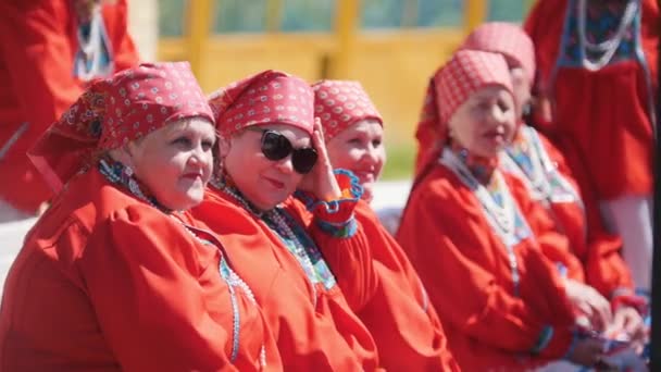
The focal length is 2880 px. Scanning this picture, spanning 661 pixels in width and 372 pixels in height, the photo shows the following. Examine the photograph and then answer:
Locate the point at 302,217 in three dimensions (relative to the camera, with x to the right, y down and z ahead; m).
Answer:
(-0.08, 0.09, 7.91)

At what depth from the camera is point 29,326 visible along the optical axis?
6.26 m

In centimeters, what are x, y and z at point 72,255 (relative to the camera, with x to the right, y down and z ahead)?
(-56, 15, 622)

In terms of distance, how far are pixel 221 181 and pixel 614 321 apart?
293 cm

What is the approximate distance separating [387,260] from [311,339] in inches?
45.3

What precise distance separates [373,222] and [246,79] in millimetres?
971

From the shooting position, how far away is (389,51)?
2275 centimetres

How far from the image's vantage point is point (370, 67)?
73.5ft

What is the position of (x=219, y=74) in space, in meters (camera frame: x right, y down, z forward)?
(-0.78, -0.78, 20.25)

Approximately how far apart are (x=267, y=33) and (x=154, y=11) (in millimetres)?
5625

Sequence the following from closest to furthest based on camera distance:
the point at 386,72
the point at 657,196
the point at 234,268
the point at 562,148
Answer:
1. the point at 657,196
2. the point at 234,268
3. the point at 562,148
4. the point at 386,72

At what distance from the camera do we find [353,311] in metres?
7.92

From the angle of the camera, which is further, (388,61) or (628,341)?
(388,61)

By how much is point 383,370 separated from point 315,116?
0.97 m

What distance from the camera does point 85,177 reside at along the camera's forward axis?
6559 millimetres

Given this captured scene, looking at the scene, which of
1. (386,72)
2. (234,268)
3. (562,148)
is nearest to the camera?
(234,268)

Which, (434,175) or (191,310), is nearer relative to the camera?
(191,310)

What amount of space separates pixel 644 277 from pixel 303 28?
10.8 meters

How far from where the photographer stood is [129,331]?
20.2ft

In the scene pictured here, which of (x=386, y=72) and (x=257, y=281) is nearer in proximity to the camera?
(x=257, y=281)

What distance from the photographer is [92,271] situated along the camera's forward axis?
6.18 metres

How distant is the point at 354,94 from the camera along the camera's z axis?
333 inches

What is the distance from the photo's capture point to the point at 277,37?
21.1 m
